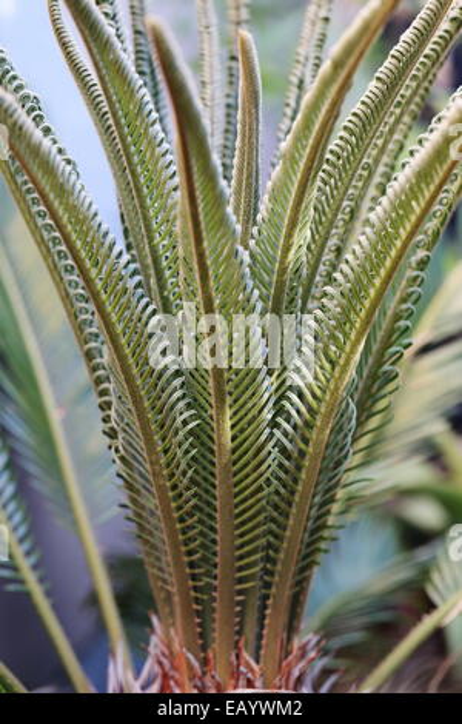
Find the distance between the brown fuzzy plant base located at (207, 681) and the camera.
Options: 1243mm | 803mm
803mm
